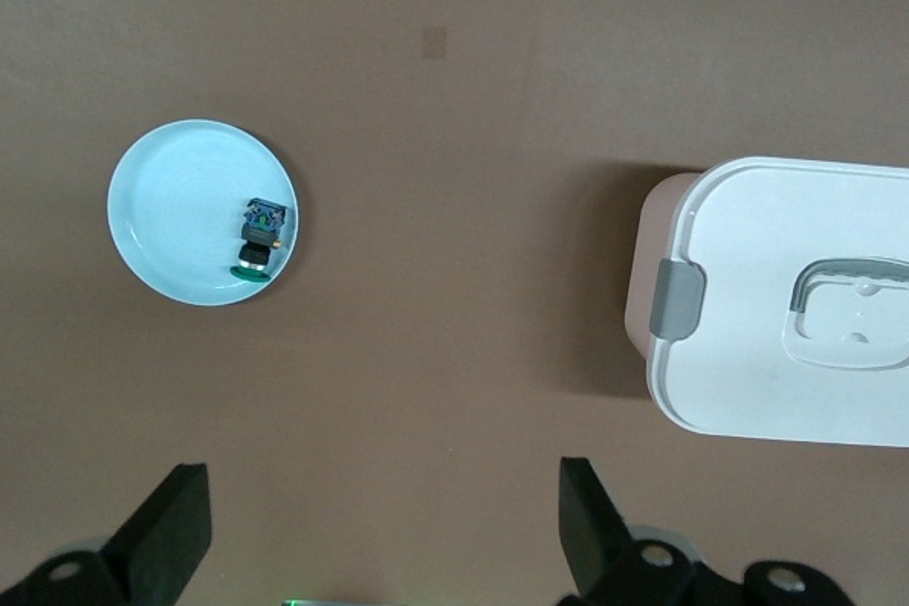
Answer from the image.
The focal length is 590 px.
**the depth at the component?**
Approx. 579 mm

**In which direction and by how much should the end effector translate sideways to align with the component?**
Left by 156 mm

